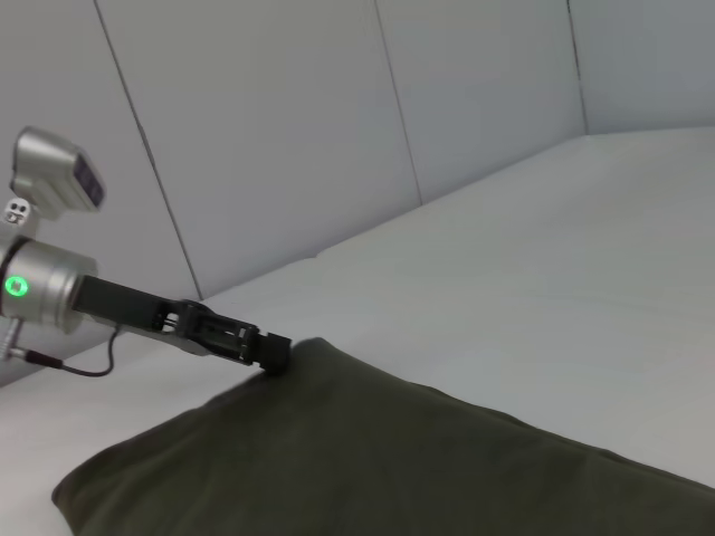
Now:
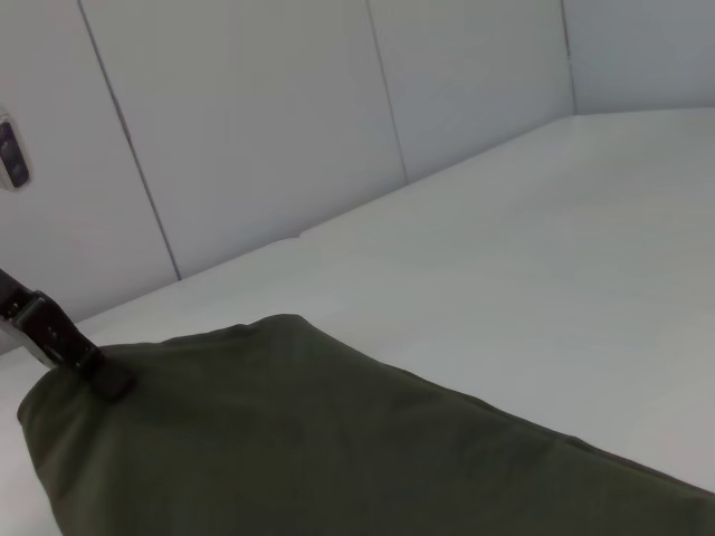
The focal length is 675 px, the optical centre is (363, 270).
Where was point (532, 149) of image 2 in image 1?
[545, 168]
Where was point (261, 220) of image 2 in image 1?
[280, 241]
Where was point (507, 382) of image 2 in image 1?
[535, 397]
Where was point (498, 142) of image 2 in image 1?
[511, 162]
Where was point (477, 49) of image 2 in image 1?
[489, 72]
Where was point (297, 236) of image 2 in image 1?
[315, 256]
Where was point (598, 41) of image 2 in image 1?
[607, 63]
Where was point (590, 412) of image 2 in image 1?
[620, 425]
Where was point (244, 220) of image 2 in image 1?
[262, 242]
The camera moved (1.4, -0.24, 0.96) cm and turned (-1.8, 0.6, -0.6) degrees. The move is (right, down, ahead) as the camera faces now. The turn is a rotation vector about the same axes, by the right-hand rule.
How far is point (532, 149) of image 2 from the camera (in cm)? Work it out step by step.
Match in image 1: (545, 168)
Lens distortion: small
With the camera's turn undone = (545, 168) rotated by (1.8, -0.6, 0.6) degrees = (540, 148)
Disparity in x = 540 - 532 = 8 px, too small to triangulate
Depth by eye ≈ 104.1 cm
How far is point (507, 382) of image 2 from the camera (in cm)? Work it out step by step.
Match in image 1: (535, 397)
Lens distortion: small
With the camera's turn undone = (535, 397) rotated by (1.8, -0.6, 0.6) degrees = (525, 377)
Disparity in x = 525 - 507 = 18 px
Pixels from centre = 525 - 363 = 162 px
Depth = (focal length * move right - pixels from centre * move ahead) / disparity = (675 * 1.4 - 162 * 0.96) / 18 = (945 - 155.52) / 18 = 789.48 / 18 = 43.9 cm
